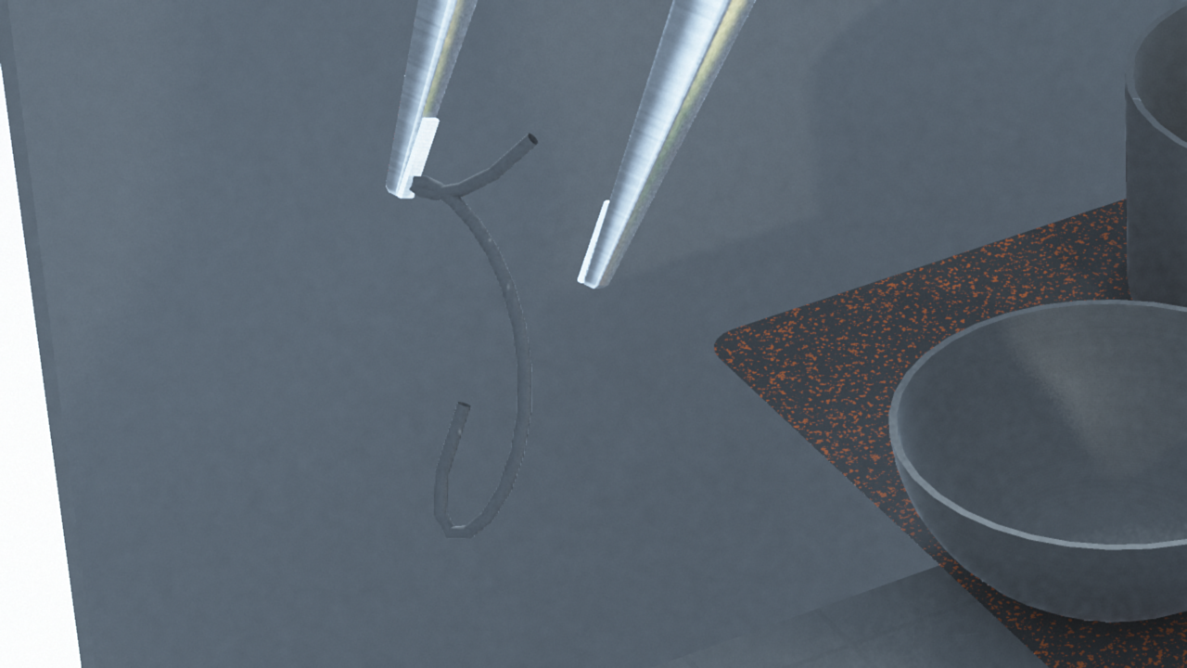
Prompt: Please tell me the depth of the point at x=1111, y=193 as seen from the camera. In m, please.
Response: 2.12

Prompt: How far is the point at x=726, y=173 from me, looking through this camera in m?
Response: 2.01

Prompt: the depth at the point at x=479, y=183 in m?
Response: 1.20

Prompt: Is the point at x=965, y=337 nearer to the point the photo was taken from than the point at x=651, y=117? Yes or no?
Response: no

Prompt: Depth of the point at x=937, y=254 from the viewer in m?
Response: 2.09

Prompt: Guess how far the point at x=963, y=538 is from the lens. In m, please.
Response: 1.61

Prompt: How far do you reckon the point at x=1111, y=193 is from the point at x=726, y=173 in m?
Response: 0.22

